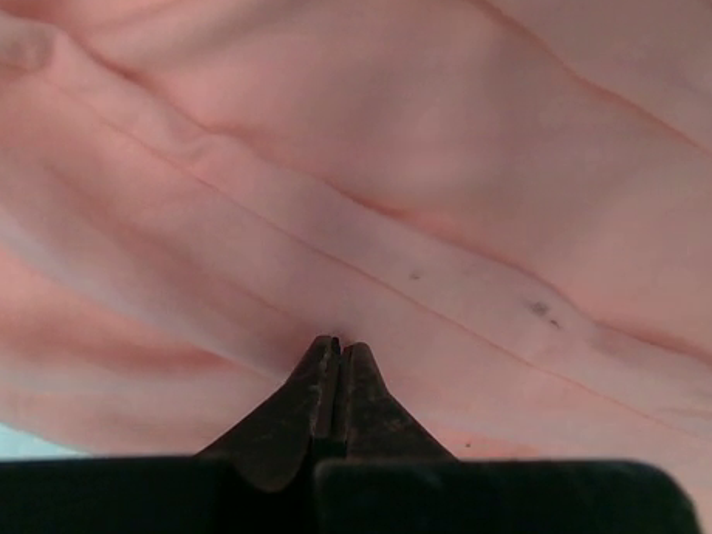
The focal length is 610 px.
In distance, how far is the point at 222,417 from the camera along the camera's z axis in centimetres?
16.5

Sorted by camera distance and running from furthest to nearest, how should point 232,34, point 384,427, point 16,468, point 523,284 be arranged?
point 523,284
point 232,34
point 384,427
point 16,468

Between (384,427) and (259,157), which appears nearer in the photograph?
(384,427)

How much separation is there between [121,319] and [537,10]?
12.7 cm

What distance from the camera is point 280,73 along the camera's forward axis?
0.466 feet

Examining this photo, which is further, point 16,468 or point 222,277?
point 222,277

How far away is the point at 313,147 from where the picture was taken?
14.8 centimetres

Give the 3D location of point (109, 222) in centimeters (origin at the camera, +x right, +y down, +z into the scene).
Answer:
(-5.9, -1.1, 14.7)

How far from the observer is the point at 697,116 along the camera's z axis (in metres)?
0.147

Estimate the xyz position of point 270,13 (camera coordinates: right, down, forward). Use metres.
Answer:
(-0.019, -0.057, 0.137)

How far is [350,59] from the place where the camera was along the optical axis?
142mm

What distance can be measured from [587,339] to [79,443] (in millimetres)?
144

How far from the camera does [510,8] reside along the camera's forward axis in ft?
0.454

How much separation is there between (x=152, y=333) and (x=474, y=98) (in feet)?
0.331

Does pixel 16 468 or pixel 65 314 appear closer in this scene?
pixel 16 468

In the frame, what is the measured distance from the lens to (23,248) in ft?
0.470

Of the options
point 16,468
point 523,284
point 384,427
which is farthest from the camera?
point 523,284

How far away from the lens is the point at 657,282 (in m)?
0.164

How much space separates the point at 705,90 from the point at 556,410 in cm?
9.1

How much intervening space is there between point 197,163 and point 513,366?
0.321 ft

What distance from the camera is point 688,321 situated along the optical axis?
0.169m

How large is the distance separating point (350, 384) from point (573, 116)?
0.293ft

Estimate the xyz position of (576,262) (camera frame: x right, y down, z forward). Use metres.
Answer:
(0.059, -0.001, 0.161)
